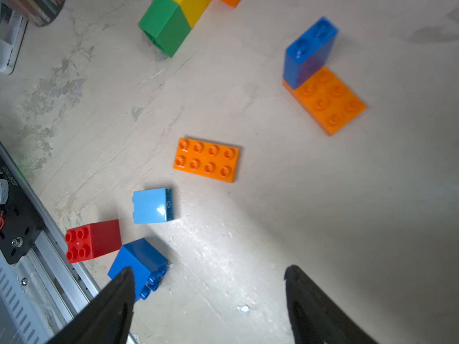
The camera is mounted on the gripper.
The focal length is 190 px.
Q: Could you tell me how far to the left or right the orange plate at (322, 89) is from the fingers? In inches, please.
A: right: 4 in
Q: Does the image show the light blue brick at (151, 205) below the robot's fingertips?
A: no
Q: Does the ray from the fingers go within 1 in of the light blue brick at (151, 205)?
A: no
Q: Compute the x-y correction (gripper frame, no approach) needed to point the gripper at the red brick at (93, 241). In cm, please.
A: left: 12 cm; down: 6 cm
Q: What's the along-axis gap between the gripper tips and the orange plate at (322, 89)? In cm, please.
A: roughly 12 cm
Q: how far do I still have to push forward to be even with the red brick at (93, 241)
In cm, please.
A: roughly 8 cm
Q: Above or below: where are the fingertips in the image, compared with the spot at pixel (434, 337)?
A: above
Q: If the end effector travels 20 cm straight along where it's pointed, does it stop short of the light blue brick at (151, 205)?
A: no
